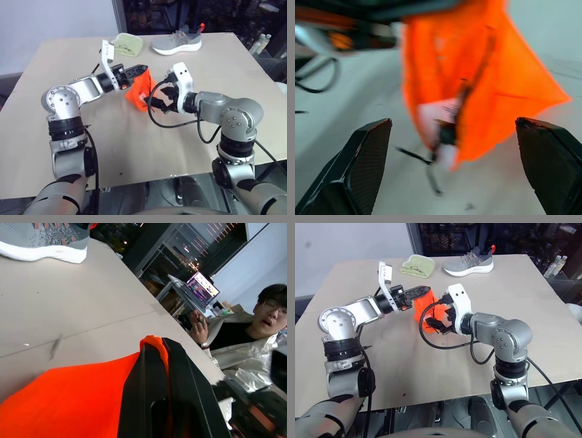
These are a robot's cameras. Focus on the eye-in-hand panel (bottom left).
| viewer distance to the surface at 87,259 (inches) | 21 |
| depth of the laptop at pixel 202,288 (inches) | 60 |
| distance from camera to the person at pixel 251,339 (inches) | 35 |
